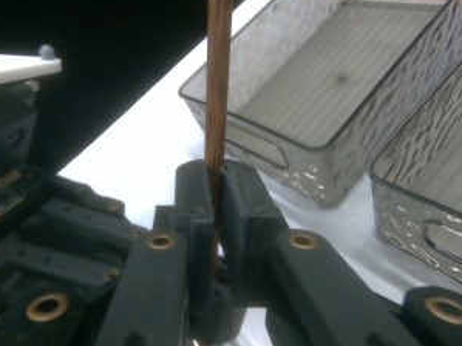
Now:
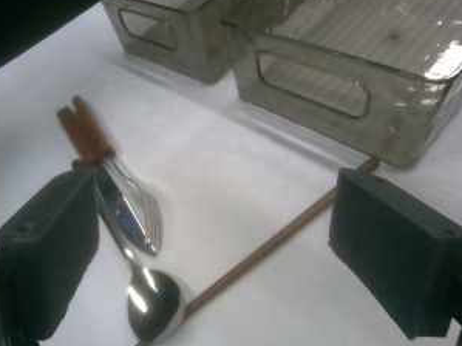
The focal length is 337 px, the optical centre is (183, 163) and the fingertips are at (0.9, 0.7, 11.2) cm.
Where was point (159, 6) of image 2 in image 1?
[275, 134]
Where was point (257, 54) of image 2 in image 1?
[426, 223]
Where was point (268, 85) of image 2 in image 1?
[437, 249]
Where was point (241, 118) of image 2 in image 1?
[385, 268]
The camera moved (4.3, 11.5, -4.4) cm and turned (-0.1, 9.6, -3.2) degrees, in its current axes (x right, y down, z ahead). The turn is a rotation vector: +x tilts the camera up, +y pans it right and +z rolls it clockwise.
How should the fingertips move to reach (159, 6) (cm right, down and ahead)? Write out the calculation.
In image 1: (275, 134)
Lens distortion: small
With the camera's turn undone = (275, 134) rotated by (0.1, -9.6, 3.2) degrees = (218, 138)
Shift in y = 138 − 6 = 132 px
Pixels from centre = 138 − 163 = -25 px
Depth = (focal length × move down − pixels from centre × move ahead) / shift = (337 × 11.5 − (-25) × (-4.4)) / 132 = (3875.5 − 110) / 132 = 3765.5 / 132 = 28.5 cm
Right of the camera = (x − centre x) × depth / focal length = (159 − 183) × 28.5 / 337 = -2.0 cm
Down from the camera = (y − centre y) × depth / focal length = (6 − 163) × 28.5 / 337 = -13.3 cm
Offset = (right, down, depth) − fingertips = (-2.0, -13.3, 28.5) − (0.9, 0.7, 11.2) = (-2.9, -14.0, 17.3) cm
Between the fingers? no
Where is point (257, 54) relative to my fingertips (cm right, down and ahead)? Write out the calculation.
In image 1: (426, 223)
Lens distortion: small
With the camera's turn undone = (426, 223) rotated by (0.1, -9.6, 3.2) degrees = (346, 227)
Shift in y = 227 − 54 = 173 px
Pixels from centre = 227 − 163 = 64 px
Depth = (focal length × move down − pixels from centre × move ahead) / shift = (337 × 11.5 − 64 × (-4.4)) / 173 = (3875.5 − (-281.6)) / 173 = 4157.1 / 173 = 24.0 cm
Right of the camera = (x − centre x) × depth / focal length = (257 − 183) × 24.0 / 337 = 5.3 cm
Down from the camera = (y − centre y) × depth / focal length = (54 − 163) × 24.0 / 337 = -7.8 cm
Offset = (right, down, depth) − fingertips = (5.3, -7.8, 24.0) − (0.9, 0.7, 11.2) = (4.4, -8.5, 12.8) cm
Between the fingers? no
